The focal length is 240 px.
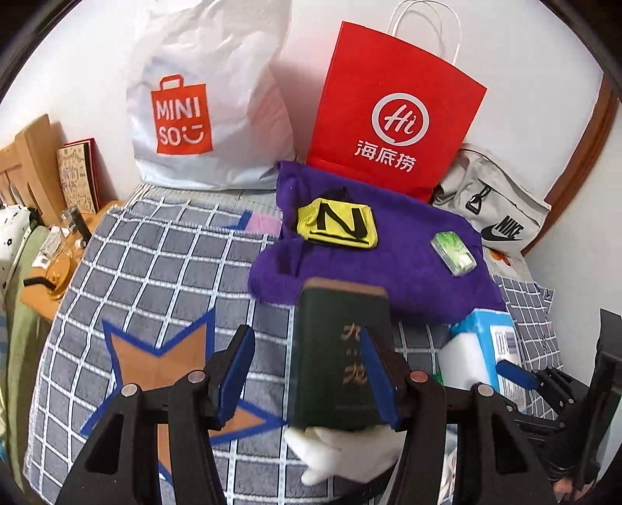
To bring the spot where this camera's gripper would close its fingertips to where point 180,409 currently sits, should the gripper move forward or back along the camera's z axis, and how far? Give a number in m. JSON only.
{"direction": "back", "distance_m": 0.073}

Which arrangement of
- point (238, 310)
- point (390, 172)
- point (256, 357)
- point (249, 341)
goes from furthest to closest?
point (390, 172), point (238, 310), point (256, 357), point (249, 341)

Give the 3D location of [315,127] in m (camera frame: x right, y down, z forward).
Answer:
(0.012, -0.206, 0.302)

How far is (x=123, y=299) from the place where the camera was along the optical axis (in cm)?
20.0

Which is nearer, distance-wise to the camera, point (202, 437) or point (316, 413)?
point (202, 437)

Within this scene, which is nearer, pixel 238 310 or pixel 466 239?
pixel 238 310

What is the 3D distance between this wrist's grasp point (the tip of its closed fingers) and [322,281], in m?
0.07

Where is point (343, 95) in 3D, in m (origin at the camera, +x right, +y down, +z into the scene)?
(0.049, -0.230, 0.252)

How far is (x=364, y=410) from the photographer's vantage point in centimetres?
14.2

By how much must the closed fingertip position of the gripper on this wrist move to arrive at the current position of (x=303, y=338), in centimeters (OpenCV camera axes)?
(-0.2, 1.5, 3.9)

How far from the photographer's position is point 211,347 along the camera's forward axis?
7.93 inches

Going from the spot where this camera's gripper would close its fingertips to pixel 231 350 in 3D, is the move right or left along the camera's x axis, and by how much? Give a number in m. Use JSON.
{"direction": "left", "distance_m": 0.031}

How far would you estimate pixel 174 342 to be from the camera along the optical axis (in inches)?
7.64

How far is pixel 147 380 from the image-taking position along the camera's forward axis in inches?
6.51

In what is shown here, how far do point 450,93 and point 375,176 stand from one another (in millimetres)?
187

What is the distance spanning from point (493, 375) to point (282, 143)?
39.1 cm

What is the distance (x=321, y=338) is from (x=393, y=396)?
10.2cm

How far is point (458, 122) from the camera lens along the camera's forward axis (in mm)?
249

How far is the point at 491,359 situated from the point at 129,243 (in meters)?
0.44

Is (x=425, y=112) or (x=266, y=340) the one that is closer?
(x=266, y=340)

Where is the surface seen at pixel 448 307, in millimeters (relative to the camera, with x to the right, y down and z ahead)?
(166, 44, 245)

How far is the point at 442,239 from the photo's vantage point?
1.096 feet

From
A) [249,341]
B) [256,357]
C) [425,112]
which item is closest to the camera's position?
[249,341]

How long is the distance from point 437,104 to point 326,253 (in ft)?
0.88

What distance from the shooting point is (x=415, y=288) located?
0.955ft

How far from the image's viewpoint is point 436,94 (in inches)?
8.79

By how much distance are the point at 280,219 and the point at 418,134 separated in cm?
23.8
